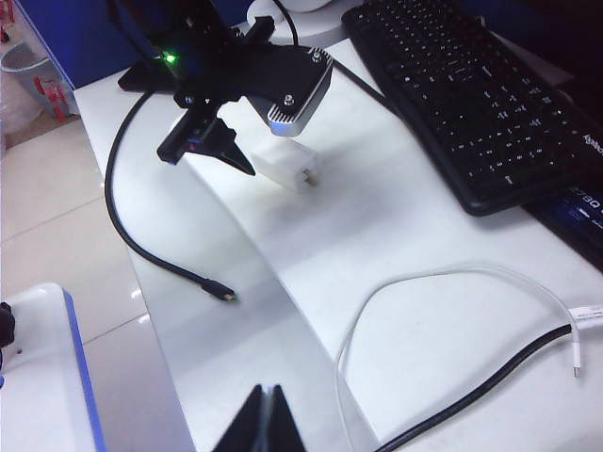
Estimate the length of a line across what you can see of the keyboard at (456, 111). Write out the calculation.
Actual span ≈ 15.4 cm
Edges: (418, 138), (525, 64)
Span in the image = √((525 − 418)² + (138 − 64)²) = 130 px
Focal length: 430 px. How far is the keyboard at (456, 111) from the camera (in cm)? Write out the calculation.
Depth = focal length × actual span ÷ span in the image = 430 × 15.4 ÷ 130 = 50.9 cm
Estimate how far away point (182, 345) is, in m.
0.441
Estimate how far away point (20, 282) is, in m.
1.564
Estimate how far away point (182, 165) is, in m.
0.609
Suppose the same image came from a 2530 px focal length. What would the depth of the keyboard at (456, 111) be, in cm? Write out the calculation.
Depth = focal length × actual span ÷ span in the image = 2530 × 15.4 ÷ 130 = 299.7 cm
